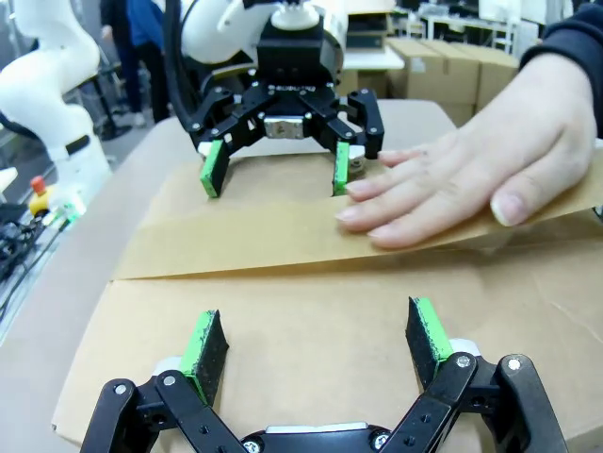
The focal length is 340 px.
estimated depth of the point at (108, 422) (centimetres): 7
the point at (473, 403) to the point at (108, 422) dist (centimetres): 11
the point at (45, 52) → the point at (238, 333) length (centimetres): 65
